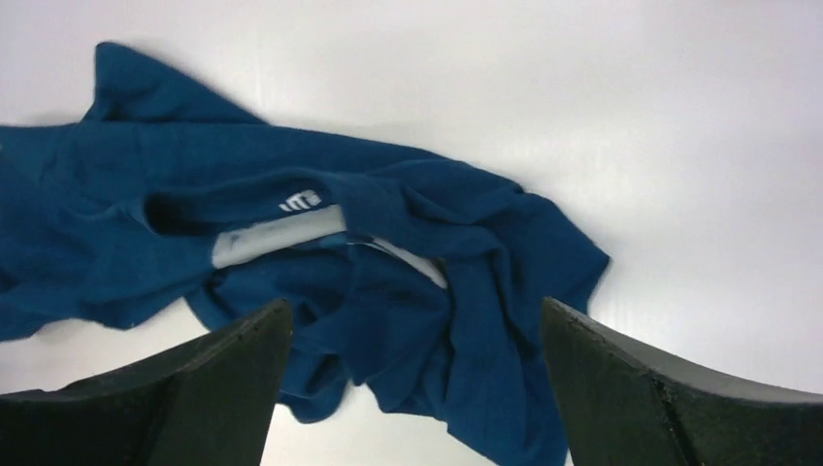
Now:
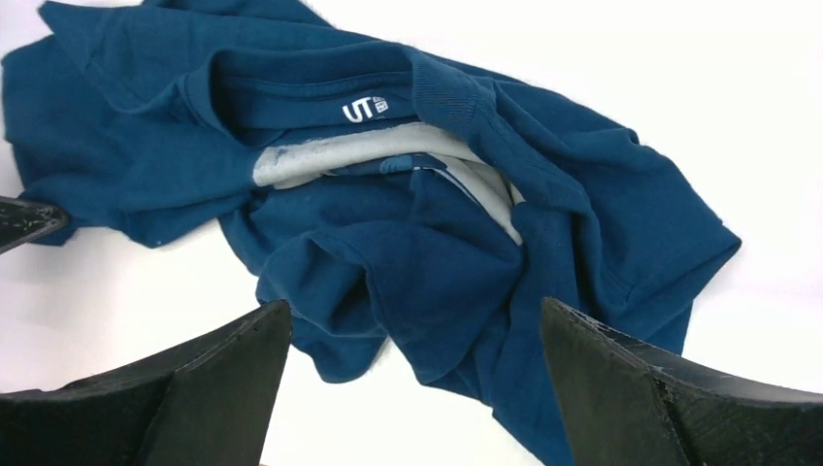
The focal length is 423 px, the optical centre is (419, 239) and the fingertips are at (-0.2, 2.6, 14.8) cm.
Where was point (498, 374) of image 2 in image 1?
[449, 393]
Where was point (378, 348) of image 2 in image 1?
[344, 388]
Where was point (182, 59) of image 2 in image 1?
[132, 163]
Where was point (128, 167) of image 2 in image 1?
[92, 262]
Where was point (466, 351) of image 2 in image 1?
[416, 379]
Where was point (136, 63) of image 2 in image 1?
[87, 172]
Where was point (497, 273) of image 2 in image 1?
[432, 312]
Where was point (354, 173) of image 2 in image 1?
[300, 249]
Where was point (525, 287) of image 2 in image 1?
[458, 319]
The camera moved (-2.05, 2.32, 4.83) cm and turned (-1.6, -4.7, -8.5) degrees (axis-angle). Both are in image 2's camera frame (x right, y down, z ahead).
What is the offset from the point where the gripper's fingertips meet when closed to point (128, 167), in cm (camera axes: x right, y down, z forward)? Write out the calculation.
In image 1: (92, 262)
Lens distortion: small
With the camera's turn undone = (92, 262) rotated by (1.6, 4.7, 8.5) degrees = (145, 206)
Shift in y = 206 - 167 = 39 px
Pixels from centre = 206 - 239 = -33 px
Depth = (focal length * move down - pixels from centre * move ahead) / shift = (423 * 2.32 - (-33) * 4.83) / 39 = (981.36 - (-159.39)) / 39 = 1140.75 / 39 = 29.2 cm
Right of the camera: about -20.4 cm
Down from the camera: about -5.0 cm
Offset = (right, down, depth) - fingertips = (-20.4, -5.0, 29.2) - (-0.2, 2.6, 14.8) = (-20.2, -7.6, 14.4) cm
Between the fingers? no
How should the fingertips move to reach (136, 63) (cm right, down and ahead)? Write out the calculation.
In image 1: (87, 172)
Lens distortion: small
With the camera's turn undone = (87, 172) rotated by (1.6, 4.7, 8.5) degrees = (151, 121)
Shift in y = 121 - 63 = 58 px
Pixels from centre = 121 - 239 = -118 px
Depth = (focal length * move down - pixels from centre * move ahead) / shift = (423 * 2.32 - (-118) * 4.83) / 58 = (981.36 - (-569.94)) / 58 = 1551.3 / 58 = 26.7 cm
Right of the camera: about -18.2 cm
Down from the camera: about -11.2 cm
Offset = (right, down, depth) - fingertips = (-18.2, -11.2, 26.7) - (-0.2, 2.6, 14.8) = (-18.0, -13.8, 11.9) cm
Between the fingers? no
